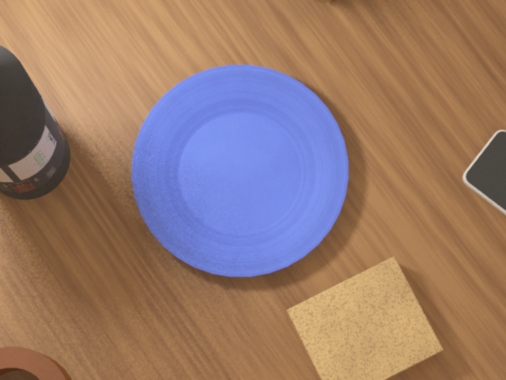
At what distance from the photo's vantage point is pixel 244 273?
1164 millimetres

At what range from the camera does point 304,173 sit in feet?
3.938

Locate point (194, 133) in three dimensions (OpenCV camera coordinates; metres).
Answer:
(-0.059, -0.056, 1.209)

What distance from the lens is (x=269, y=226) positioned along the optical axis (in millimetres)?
1191

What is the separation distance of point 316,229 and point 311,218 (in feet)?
0.045

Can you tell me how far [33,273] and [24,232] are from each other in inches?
1.65

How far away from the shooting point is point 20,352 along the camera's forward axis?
112.3 centimetres

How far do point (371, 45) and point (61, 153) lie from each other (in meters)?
0.332

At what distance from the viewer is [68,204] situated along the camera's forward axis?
47.20 inches

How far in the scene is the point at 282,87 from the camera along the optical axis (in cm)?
120.5

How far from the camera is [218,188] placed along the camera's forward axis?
119.9 cm

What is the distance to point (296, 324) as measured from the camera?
1.147 m

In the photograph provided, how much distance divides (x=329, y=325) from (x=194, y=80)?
275 mm

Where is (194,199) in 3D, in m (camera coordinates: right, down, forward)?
(-0.057, 0.009, 1.196)

